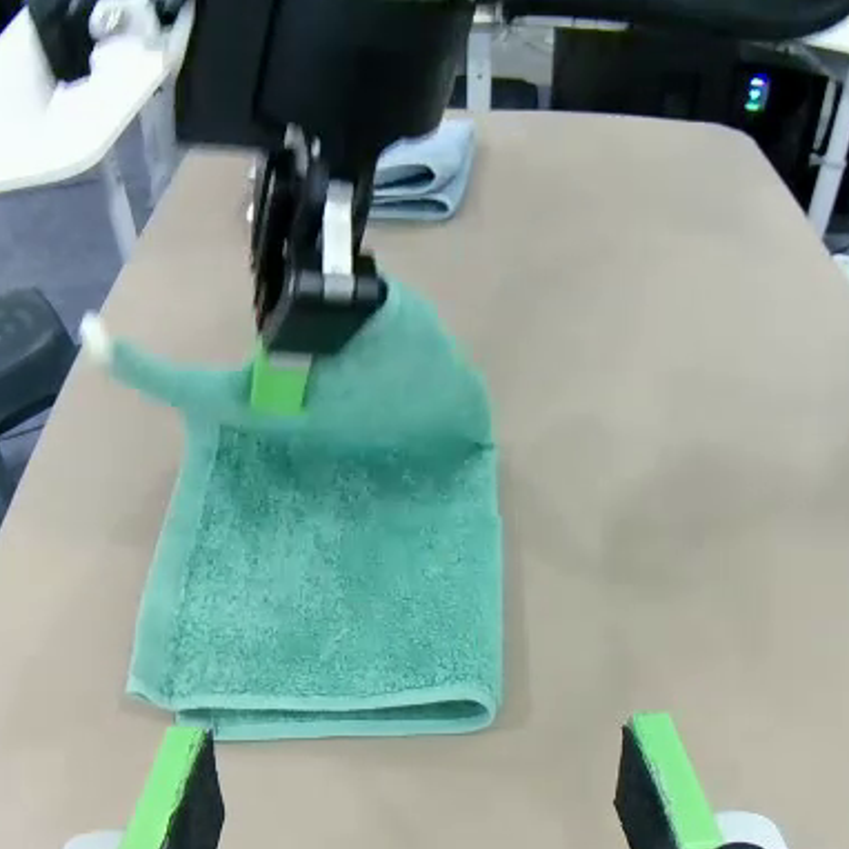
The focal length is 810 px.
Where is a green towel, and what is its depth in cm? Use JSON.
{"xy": [323, 592], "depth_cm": 40.3}
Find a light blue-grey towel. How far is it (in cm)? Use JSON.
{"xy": [423, 174], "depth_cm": 64.8}
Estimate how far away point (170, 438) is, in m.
0.484
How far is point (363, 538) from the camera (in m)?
0.423
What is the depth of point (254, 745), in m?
0.357
